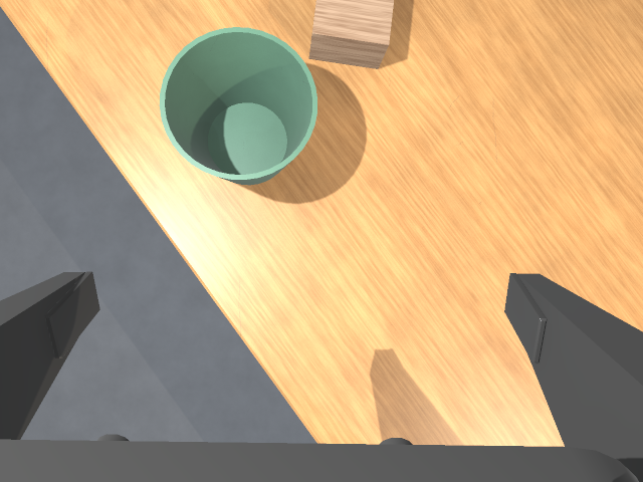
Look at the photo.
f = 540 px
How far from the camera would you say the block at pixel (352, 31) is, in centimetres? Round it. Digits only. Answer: 37
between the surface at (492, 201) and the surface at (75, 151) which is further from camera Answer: surface at (75, 151)
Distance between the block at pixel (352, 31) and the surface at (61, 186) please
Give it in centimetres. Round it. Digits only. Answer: 96
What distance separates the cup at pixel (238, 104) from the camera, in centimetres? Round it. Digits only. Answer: 40
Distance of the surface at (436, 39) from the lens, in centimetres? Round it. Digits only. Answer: 42
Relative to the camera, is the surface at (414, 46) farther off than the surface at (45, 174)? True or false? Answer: False
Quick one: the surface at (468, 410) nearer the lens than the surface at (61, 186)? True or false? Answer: True
